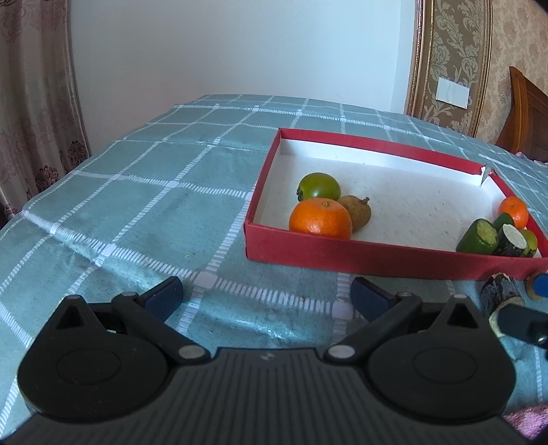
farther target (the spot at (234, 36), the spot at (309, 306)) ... the spot at (234, 36)
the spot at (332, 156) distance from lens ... 305 mm
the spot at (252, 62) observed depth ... 725 mm
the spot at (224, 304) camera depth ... 149 mm
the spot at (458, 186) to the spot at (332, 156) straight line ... 186 mm
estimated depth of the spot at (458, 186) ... 276 mm
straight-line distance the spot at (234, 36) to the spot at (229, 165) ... 645 mm
